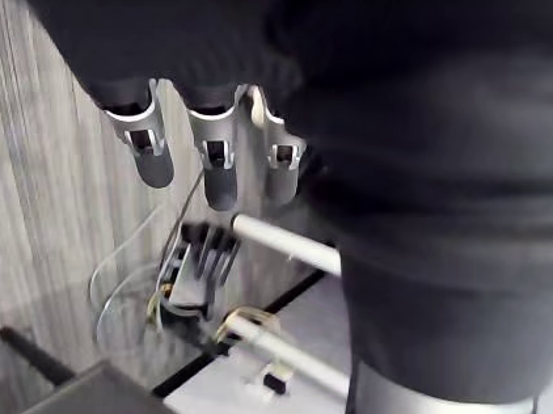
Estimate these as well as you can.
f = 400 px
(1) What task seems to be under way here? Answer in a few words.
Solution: Unclear; perhaps reaching towards a white rod
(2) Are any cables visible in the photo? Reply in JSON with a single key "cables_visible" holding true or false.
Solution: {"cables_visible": true}
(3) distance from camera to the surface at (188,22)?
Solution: 7.3 cm
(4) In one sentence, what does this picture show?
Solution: A dark robotic hand with grey-tipped fingers hangs over a scene with white rods, loose cables and a dark device on a grey, streaked surface.
